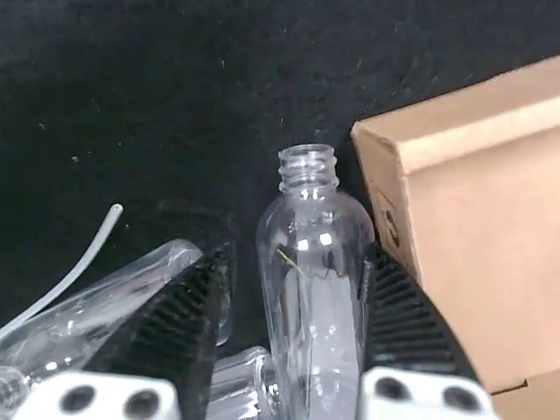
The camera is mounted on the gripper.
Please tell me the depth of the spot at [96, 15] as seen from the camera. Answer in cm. The spot at [96, 15] sits about 13.6 centimeters away.
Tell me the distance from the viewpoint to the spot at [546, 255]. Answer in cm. Depth: 17.4 centimeters.
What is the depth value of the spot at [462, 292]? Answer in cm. 17.6 centimeters from the camera.
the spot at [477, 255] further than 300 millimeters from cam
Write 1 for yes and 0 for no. 0
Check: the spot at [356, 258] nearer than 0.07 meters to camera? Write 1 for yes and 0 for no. 0
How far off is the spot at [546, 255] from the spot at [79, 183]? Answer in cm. They're about 19.8 centimeters apart.
